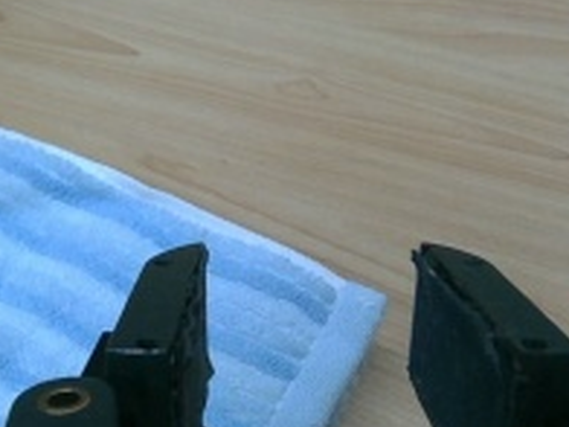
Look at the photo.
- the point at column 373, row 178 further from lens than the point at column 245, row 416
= yes
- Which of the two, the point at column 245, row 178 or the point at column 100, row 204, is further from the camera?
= point at column 245, row 178
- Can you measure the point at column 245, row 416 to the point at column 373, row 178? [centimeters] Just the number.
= 10.2
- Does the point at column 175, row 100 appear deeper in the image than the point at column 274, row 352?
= yes
